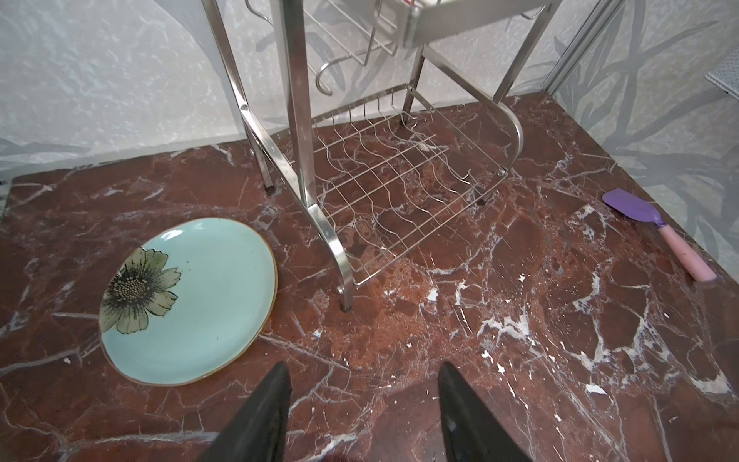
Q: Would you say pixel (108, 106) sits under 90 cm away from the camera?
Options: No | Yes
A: Yes
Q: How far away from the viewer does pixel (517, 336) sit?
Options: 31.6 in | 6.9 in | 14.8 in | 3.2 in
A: 14.8 in
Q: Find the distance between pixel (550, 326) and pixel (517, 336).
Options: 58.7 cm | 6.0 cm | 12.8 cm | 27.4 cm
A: 6.0 cm
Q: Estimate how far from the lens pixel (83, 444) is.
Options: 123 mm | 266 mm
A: 266 mm
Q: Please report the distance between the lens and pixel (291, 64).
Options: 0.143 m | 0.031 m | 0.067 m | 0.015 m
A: 0.143 m
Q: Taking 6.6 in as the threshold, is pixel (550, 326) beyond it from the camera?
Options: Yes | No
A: Yes
